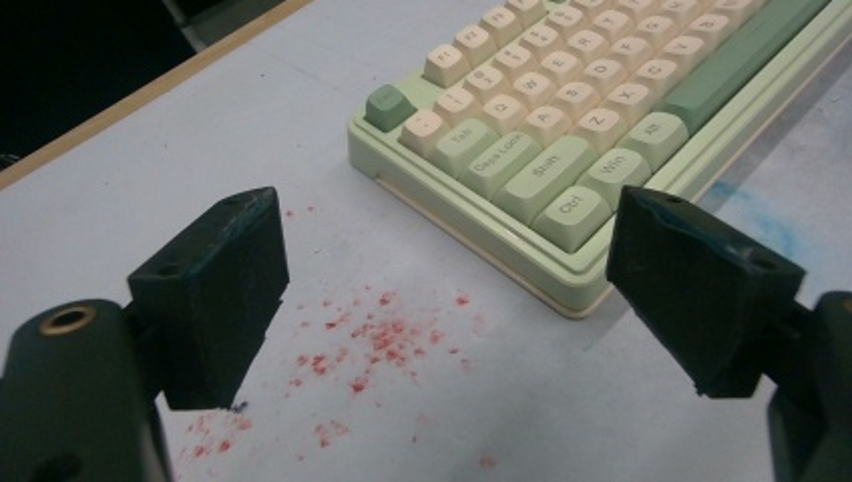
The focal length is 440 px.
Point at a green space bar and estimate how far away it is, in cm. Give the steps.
Pixel: (706, 91)
Opposite edges: (728, 39), (757, 69)
Size in the image = sqrt((757 - 728)^2 + (69 - 39)^2) = 42 px
True size: about 1.7 cm
Distance = focal length * true size / size in the image = 440 * 1.7 / 42 = 17.8 cm
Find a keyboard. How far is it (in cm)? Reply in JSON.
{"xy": [581, 97], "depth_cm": 17.9}
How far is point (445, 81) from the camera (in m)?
0.210
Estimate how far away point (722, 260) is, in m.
0.073
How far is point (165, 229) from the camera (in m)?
0.246
